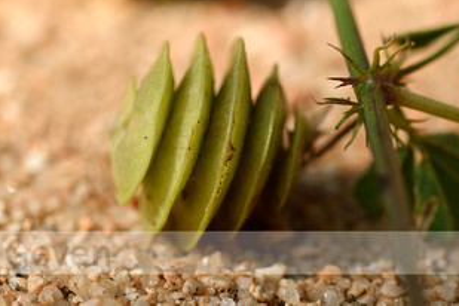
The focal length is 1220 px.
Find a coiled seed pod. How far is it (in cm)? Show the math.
Pixel: (204, 146)
Edge pixels: (112, 167), (306, 124)
Span in the image = sqrt((306 - 112)^2 + (167 - 124)^2) = 199 px
Actual span: about 1.1 cm
Depth = focal length * actual span / span in the image = 1220 * 1.1 / 199 = 6.7 cm
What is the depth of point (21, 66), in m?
0.095
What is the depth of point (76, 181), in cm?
8.1
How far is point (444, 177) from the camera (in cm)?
7.2
